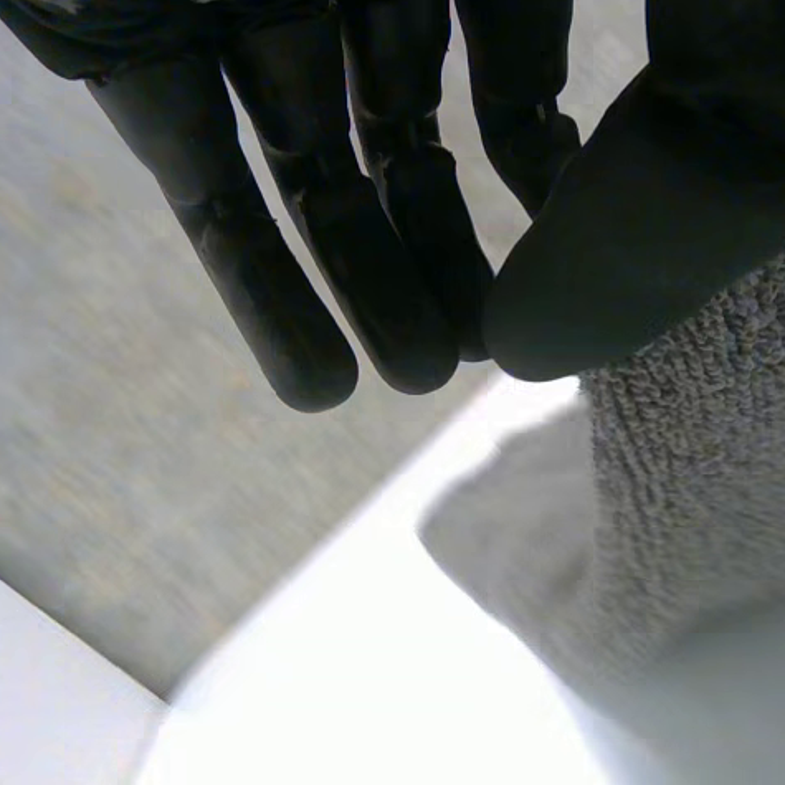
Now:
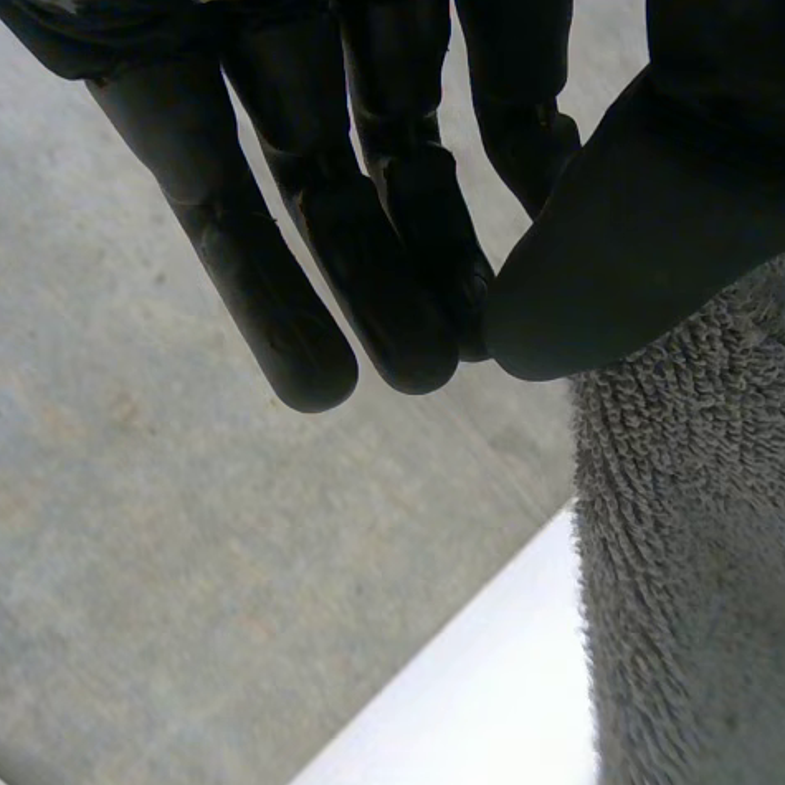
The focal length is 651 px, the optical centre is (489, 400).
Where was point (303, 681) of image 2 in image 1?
[288, 486]
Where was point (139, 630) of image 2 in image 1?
[113, 428]
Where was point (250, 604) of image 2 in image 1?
[227, 404]
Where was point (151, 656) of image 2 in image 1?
[127, 455]
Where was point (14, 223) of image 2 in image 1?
out of view
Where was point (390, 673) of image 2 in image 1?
[379, 480]
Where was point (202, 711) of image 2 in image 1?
[185, 512]
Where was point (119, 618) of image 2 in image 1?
[91, 415]
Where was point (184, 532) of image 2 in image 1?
[151, 326]
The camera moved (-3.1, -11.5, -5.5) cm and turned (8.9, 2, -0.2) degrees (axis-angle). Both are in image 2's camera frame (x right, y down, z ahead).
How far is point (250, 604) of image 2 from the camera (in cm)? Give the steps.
Same point in image 1: (227, 404)
Lens distortion: small
Without the rotation = (227, 404) rotated by (-8.9, -2, 0.2) degrees = (196, 506)
Shift in y = 506 - 604 = -98 px
Pixels from centre = 506 - 400 = 106 px
Depth = (focal length · move down - pixels from centre · move ahead) / shift = (651 · (-11.5) - 106 · (-5.5)) / (-98) = (-7486.5 - (-583)) / (-98) = -6903.5 / (-98) = 70.4 cm
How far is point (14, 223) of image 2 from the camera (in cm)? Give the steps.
Same point in image 1: out of view, so can't triangulate
Estimated depth ≈ 63.9 cm
